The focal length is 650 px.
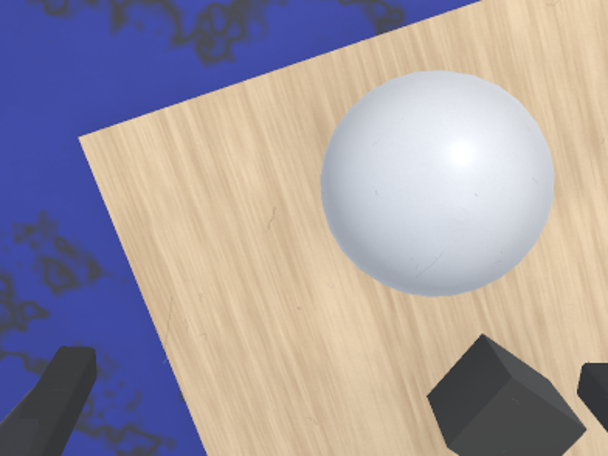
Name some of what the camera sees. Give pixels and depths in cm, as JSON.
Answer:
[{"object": "cube", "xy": [503, 416], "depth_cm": 22.1}, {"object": "ball", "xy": [436, 183], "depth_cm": 16.4}]

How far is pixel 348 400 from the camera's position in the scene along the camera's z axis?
0.255 meters

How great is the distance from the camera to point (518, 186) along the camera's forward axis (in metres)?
0.168

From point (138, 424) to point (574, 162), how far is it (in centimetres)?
19.1

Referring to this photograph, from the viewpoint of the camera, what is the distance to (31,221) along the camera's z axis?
23.4 centimetres

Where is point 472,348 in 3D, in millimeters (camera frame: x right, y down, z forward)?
(62, 45, 248)

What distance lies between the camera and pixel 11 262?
9.38 inches

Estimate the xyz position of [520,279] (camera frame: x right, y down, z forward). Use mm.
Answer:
(78, 19, 243)

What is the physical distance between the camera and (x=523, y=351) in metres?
0.251

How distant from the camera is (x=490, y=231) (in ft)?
0.553

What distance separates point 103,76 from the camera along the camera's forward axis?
0.723ft

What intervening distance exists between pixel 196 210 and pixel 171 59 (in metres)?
0.053

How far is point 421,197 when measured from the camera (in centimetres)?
16.6

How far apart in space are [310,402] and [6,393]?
4.75 inches
